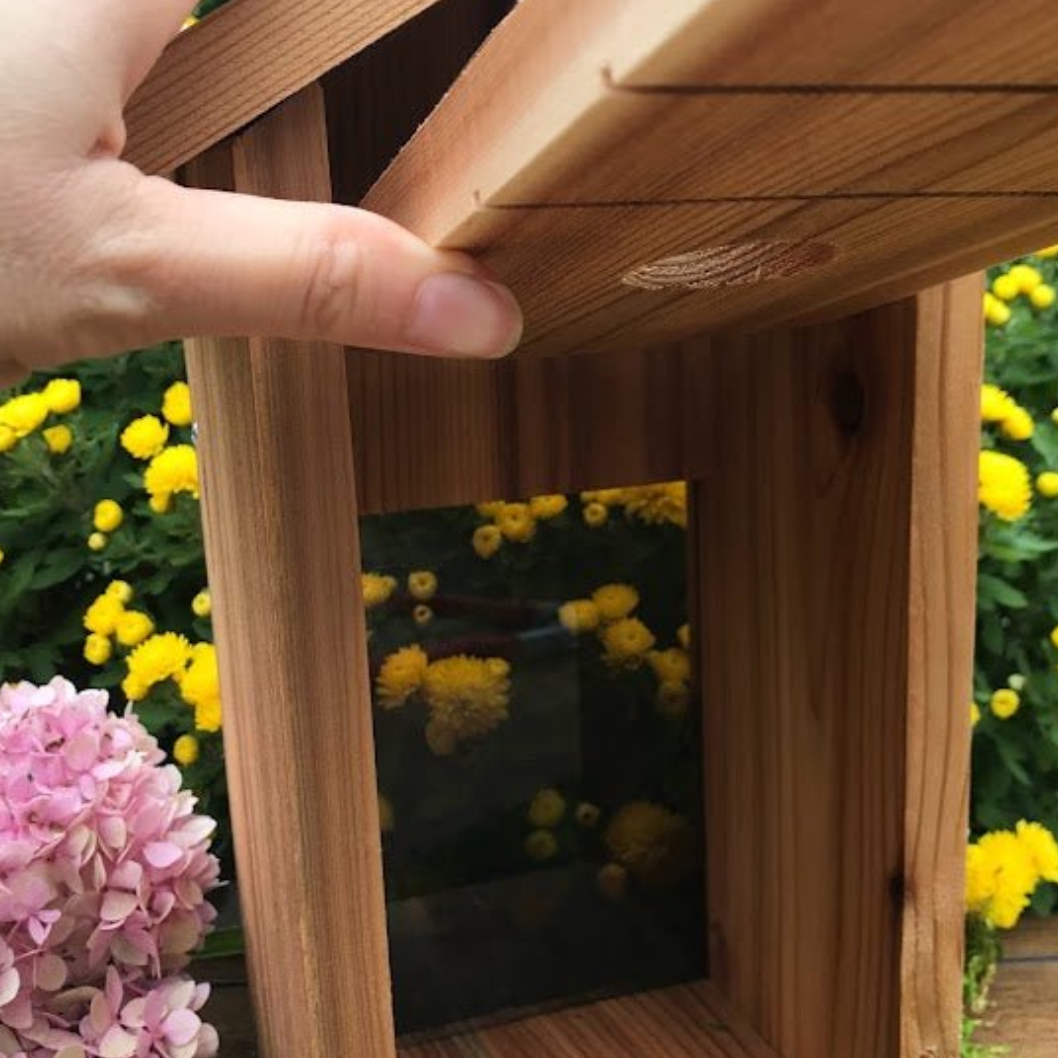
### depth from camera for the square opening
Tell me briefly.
The camera is 526 mm from the square opening.

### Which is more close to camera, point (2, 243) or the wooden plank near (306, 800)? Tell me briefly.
Going with point (2, 243).

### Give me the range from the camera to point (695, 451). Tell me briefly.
That's 500 mm.

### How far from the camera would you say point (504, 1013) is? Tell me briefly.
548 mm or so.

